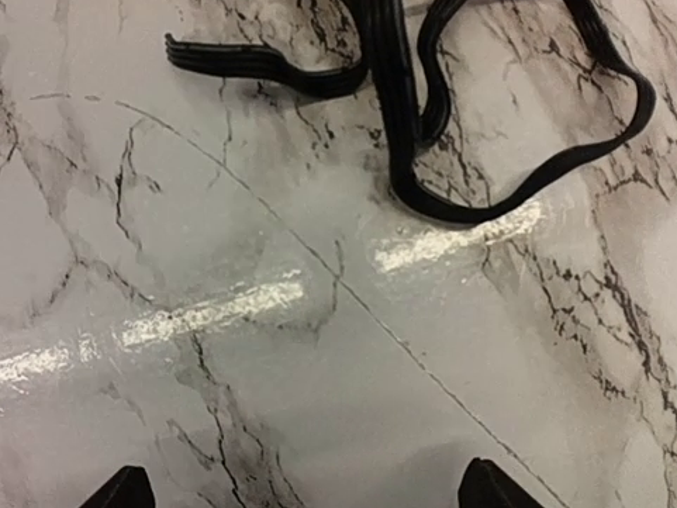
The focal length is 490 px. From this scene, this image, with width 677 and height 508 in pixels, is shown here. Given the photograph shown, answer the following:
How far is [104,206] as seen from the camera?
113 millimetres

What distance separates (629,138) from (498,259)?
0.172 ft

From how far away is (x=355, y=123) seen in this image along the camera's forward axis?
114 mm

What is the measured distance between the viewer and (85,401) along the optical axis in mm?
110

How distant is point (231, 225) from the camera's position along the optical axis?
0.11 meters

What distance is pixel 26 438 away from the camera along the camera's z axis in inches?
4.30

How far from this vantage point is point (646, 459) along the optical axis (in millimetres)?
109

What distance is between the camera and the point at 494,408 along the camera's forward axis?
0.11m

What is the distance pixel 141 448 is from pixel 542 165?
0.406 ft

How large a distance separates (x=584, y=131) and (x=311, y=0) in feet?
0.26

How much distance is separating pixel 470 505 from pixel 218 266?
3.10 inches

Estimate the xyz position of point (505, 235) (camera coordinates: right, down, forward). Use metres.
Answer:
(0.040, -0.004, 0.113)

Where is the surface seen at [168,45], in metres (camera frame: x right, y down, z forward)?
(-0.044, -0.055, 0.114)

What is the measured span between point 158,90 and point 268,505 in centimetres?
10.9

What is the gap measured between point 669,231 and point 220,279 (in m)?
0.12

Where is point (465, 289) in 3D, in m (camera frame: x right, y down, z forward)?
(0.030, 0.008, 0.112)

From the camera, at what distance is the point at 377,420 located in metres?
0.11

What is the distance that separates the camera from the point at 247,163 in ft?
0.37
